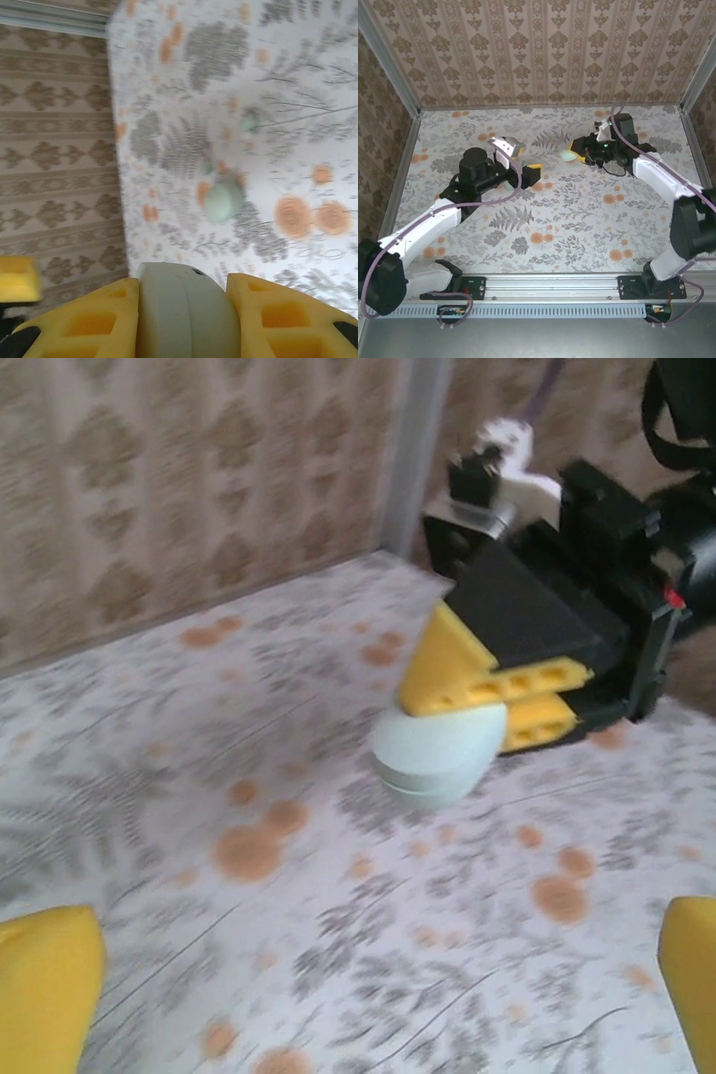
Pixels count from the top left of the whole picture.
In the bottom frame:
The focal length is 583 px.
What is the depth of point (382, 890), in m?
0.389
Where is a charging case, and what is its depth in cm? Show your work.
Location: (436, 756)
Edges: (375, 758), (496, 754)
Apparent size = √((496 - 375)² + (758 - 754)²) = 121 px
Real size ≈ 4.4 cm
Distance from the camera = focal length × real size / apparent size = 583 × 4.4 / 121 = 21.2 cm
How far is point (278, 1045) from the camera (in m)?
0.305
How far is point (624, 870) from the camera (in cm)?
44.0
